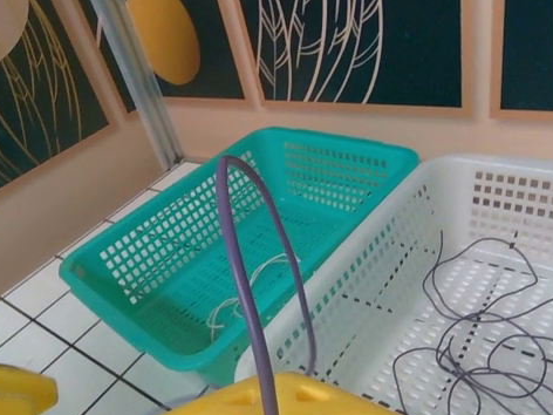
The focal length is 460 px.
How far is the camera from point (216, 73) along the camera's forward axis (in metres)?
0.777

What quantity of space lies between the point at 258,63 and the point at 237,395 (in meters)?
0.682

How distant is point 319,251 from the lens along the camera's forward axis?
41.5 centimetres

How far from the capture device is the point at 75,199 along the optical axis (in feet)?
2.715

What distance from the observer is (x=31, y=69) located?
0.739 meters

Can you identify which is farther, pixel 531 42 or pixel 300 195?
pixel 300 195

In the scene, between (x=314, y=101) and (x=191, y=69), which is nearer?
(x=314, y=101)

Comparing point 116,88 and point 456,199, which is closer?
point 456,199

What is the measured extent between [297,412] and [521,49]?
0.527 m

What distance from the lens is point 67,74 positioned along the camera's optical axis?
2.578ft

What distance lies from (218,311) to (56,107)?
49.2 cm

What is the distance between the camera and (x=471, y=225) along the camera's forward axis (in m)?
0.501

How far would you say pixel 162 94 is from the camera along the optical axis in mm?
896

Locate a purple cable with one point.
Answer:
(251, 307)

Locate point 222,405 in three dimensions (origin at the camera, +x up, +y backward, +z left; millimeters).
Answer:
(-33, -75, 9)

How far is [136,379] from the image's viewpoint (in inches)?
18.74

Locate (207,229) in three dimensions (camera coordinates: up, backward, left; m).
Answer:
(-0.030, -0.622, 0.093)

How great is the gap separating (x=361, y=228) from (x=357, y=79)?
277 millimetres
